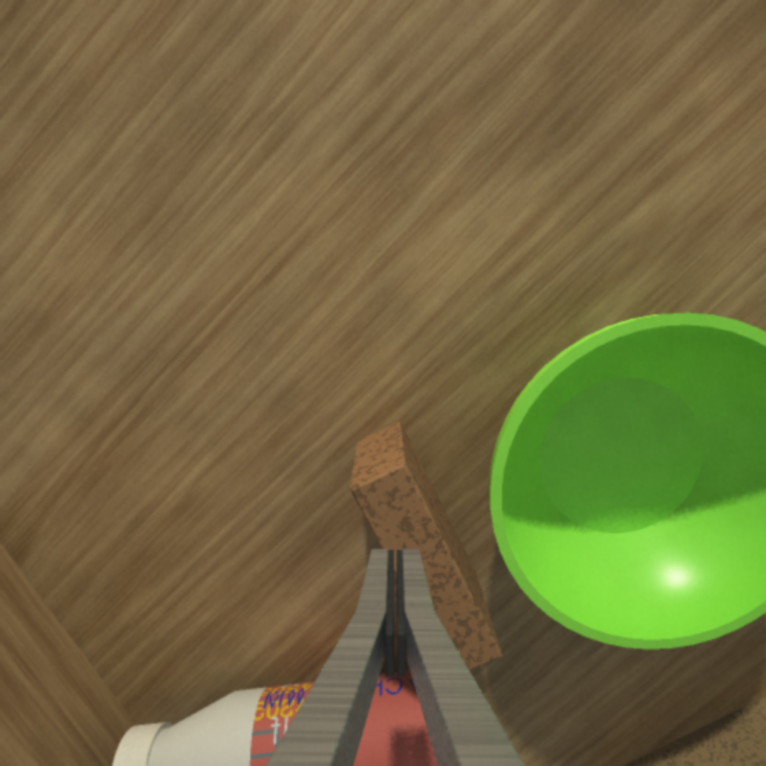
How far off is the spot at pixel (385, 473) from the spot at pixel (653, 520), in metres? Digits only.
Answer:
0.122
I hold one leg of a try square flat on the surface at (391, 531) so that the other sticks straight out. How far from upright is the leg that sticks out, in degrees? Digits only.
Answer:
0
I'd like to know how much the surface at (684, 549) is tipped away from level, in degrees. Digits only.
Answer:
44
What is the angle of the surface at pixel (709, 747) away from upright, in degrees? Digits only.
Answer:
0
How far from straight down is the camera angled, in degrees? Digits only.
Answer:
10
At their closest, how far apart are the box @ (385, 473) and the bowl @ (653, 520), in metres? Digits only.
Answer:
0.014
